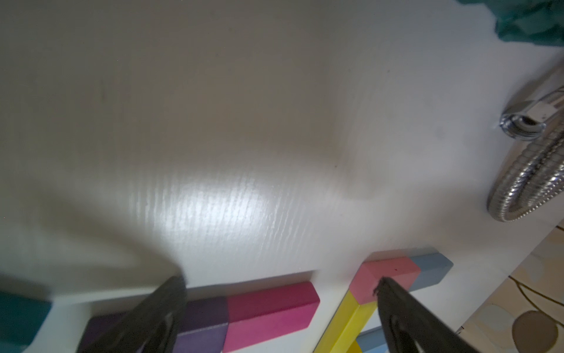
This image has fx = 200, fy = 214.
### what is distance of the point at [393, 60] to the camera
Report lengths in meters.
Seen from the camera, the point at [393, 60] lies at a depth of 0.085 m.

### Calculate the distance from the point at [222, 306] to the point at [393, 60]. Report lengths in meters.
The estimated distance from the point at [393, 60] to the point at [222, 306] is 0.140 m.

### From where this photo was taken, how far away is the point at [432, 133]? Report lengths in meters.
Seen from the camera, the point at [432, 133] lies at a depth of 0.116 m.

